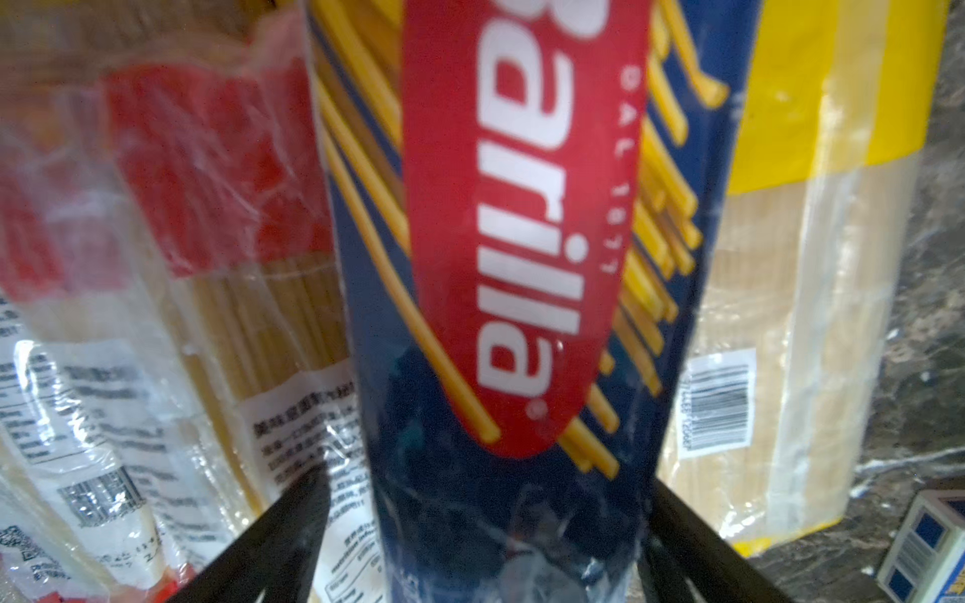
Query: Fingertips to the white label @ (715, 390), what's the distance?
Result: 8.3 cm.
